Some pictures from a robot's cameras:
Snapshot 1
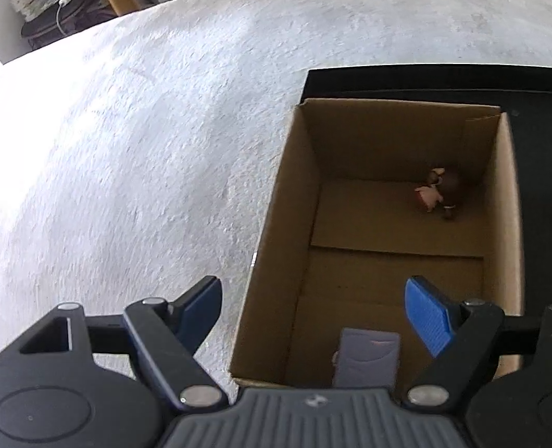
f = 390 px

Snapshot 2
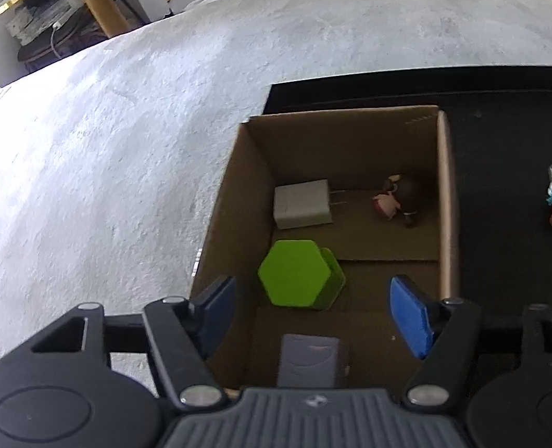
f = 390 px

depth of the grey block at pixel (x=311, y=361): 21.7 centimetres
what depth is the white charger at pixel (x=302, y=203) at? 30.0 centimetres
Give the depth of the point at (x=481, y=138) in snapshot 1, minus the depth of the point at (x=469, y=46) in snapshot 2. -14.8 centimetres
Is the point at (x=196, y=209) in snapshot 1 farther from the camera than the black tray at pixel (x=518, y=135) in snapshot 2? yes
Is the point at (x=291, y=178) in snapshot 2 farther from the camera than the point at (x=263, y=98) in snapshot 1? no
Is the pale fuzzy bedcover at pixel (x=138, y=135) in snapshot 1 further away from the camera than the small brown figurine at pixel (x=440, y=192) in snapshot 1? yes
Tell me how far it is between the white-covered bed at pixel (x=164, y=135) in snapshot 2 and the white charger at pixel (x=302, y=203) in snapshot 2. 24.5 centimetres
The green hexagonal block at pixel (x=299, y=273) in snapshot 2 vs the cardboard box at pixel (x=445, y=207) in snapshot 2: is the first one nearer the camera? no
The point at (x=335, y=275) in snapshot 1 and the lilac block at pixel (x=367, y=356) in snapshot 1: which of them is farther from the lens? the point at (x=335, y=275) in snapshot 1
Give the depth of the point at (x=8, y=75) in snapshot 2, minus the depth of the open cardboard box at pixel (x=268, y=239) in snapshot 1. 100.7 centimetres
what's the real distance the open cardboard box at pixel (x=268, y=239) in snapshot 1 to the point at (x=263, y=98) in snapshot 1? 24.6 centimetres
